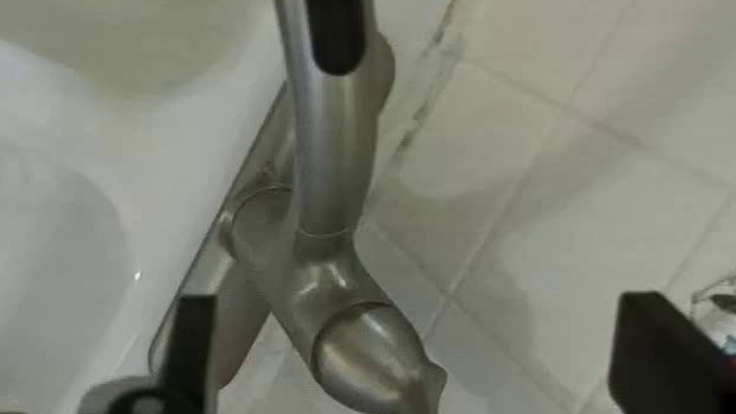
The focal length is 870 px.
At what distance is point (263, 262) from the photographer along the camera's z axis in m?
0.461

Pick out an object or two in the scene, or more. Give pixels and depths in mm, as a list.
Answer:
- faucet (328, 175): 342 mm

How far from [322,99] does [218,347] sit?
28.0 cm

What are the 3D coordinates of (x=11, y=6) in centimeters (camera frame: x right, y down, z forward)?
(-25.0, -14.1, 58.9)

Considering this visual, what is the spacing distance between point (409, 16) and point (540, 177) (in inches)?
5.54

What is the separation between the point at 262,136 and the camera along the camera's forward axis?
0.512 metres

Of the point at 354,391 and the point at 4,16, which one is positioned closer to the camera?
the point at 354,391

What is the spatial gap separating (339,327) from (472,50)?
0.203 metres

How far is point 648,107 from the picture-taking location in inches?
15.74

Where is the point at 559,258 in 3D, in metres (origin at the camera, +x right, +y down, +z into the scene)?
(0.086, 0.024, 0.411)

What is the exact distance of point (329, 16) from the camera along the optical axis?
28.9 centimetres

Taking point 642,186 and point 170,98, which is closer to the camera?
point 642,186

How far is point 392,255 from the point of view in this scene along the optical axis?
0.513 m

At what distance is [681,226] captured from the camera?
36.6 cm

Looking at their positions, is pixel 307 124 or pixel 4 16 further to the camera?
pixel 4 16

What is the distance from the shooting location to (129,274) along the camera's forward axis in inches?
20.70

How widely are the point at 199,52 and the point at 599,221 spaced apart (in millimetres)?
279

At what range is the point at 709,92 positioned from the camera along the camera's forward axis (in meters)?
0.376
